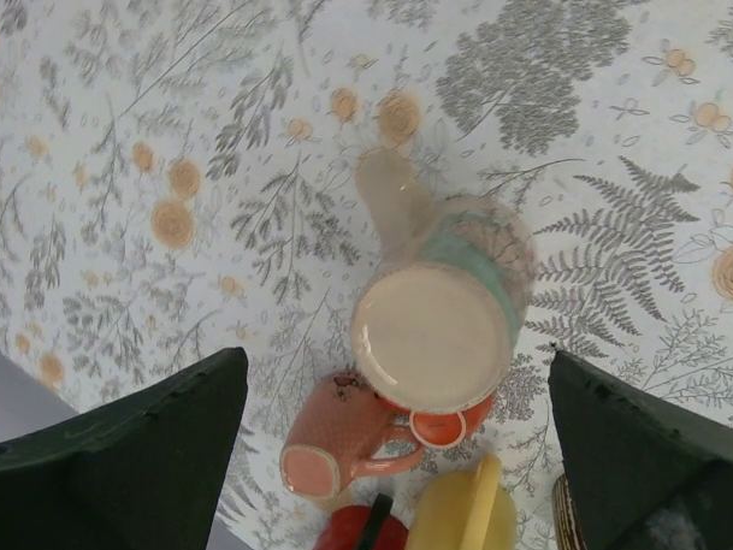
Q1. With y pointing up, when moving the mouse from the red mug located at x=362, y=540 to the cream mug located at x=439, y=309, is the vertical offset positive or negative?
A1. Positive

Q2. Viewed upside down, would the red mug located at x=362, y=540 look lower in the photo than the cream mug located at x=439, y=309?
A2. No

